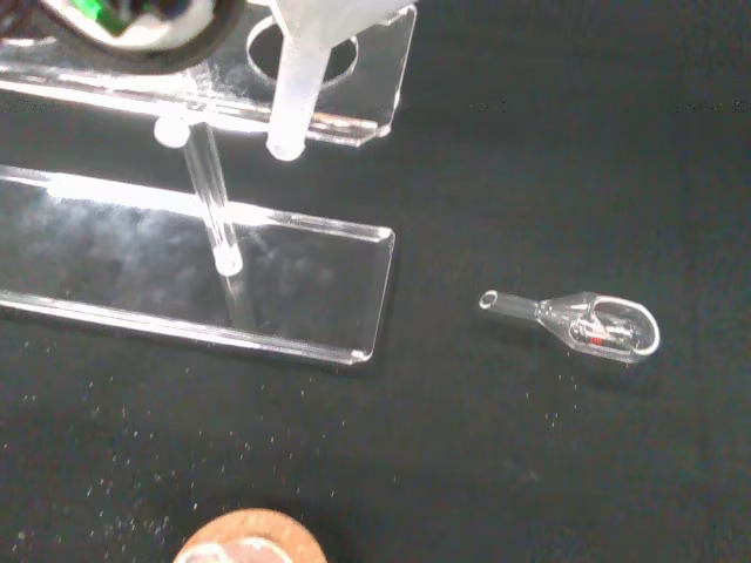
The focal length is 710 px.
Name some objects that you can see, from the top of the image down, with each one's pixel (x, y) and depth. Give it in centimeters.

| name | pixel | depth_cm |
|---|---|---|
| clear acrylic rack | [205, 266] | 45.4 |
| round wooden stand | [281, 529] | 34.8 |

